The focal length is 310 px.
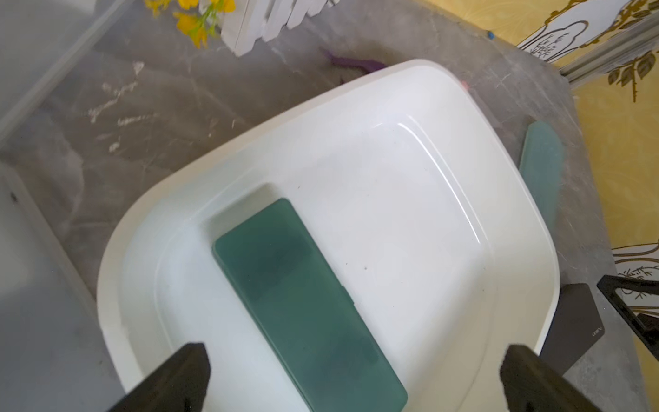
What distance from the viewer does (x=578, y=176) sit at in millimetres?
545

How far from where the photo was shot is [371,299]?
0.309 m

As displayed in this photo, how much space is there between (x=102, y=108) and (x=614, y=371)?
70.9 cm

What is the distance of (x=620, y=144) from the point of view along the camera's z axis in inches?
22.84

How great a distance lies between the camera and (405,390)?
27.8 cm

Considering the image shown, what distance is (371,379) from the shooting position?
266 millimetres

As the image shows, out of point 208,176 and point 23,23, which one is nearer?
point 208,176

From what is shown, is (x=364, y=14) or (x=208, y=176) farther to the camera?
(x=364, y=14)

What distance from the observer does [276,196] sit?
0.289 metres

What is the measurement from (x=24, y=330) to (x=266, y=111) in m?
0.223

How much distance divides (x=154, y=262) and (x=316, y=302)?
0.121 metres

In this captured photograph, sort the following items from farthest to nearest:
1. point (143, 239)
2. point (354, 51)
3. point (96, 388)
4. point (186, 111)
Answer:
point (354, 51) → point (186, 111) → point (96, 388) → point (143, 239)

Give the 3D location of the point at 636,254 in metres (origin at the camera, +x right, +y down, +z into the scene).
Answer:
(0.580, 0.086, 0.555)

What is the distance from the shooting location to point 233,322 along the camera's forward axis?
0.830ft

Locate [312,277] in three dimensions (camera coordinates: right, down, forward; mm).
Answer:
(-13, 55, 265)

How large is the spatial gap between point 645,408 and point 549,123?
1.485 feet

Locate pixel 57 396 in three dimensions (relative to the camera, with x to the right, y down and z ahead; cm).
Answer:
(-16.3, 10.7, 20.7)

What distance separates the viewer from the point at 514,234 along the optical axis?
35.5cm

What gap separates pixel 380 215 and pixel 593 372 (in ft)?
1.316

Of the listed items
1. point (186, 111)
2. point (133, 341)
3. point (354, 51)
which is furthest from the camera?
point (354, 51)

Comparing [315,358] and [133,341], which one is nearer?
[133,341]

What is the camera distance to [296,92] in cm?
32.4

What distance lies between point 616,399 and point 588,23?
1.958ft
